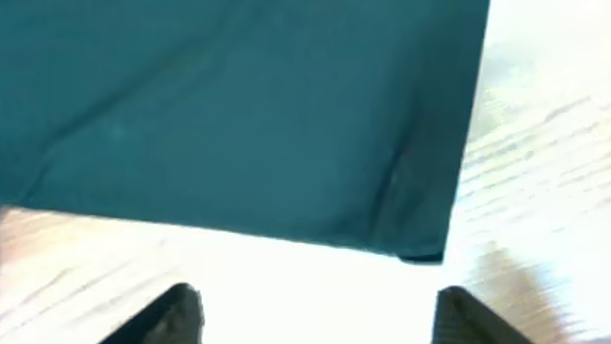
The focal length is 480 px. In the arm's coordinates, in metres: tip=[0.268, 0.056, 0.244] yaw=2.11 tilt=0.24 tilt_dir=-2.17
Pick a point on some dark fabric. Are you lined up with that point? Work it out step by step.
Dark fabric: at (162, 49)
Going straight down, the gripper lands at: (354, 110)
Error right in the picture ≈ -0.143 m
Error up in the picture ≈ 0.043 m
Picture right, in the arm's axes = (cos(yaw), sin(yaw)) = (cos(2.11), sin(2.11)) = (-0.513, 0.858)
Picture up, in the arm's axes = (-sin(yaw), cos(yaw)) = (-0.858, -0.513)
Move = error right * picture right + error up * picture up = -0.143 * (-0.513, 0.858) + 0.043 * (-0.858, -0.513) = (0.036, -0.145) m
Goal = tip + move = (0.268, 0.056) + (0.036, -0.145) = (0.304, -0.089) m
Distance to move = sqrt(0.036^2 + (-0.145)^2) = 0.149 m
Lined up (within 0.02 m)? 0.149 >= 0.02, so no
